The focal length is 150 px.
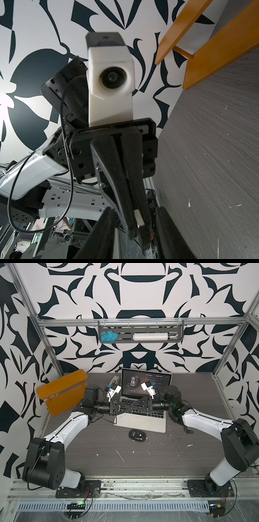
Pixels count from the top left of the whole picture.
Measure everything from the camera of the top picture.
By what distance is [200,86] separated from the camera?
465 mm

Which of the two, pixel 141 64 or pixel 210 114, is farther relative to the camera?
pixel 141 64

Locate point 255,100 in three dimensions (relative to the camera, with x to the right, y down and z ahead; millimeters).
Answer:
(255, -55, 278)

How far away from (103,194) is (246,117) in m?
0.313

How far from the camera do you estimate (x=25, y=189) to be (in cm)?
33.5

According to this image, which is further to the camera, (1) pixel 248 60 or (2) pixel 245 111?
(1) pixel 248 60

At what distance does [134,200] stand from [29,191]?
1.205 feet

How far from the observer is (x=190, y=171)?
392mm

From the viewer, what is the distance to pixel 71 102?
191 millimetres

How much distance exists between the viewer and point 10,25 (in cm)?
49.4

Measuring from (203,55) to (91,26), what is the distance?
0.396 metres

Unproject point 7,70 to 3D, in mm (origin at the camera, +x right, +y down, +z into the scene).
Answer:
(-433, -197, 543)

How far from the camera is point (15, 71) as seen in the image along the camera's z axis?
546mm

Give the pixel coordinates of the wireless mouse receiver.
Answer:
[139, 218]

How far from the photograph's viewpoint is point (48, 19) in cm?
49.7

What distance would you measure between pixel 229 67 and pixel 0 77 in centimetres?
74.9

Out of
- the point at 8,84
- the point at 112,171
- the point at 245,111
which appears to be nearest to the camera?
the point at 112,171

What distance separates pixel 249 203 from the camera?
0.772ft
